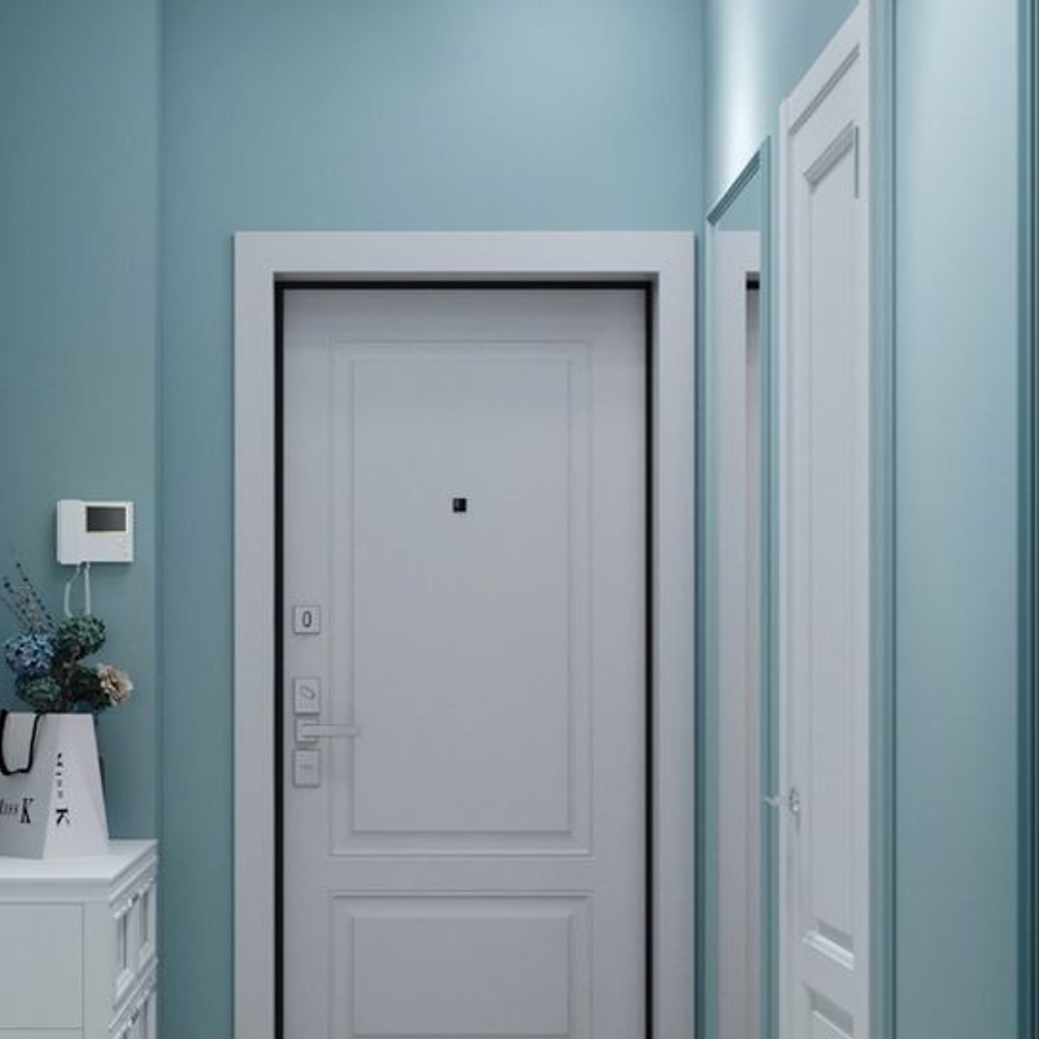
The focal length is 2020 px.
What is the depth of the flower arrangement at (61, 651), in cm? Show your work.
Edges: (19, 567), (90, 716)
True size ≈ 34.3 cm
Size in pixels = √((90 - 19)² + (716 - 567)²) = 165 px
Depth = focal length × true size / size in pixels = 2020 × 34.3 / 165 = 419.9 cm
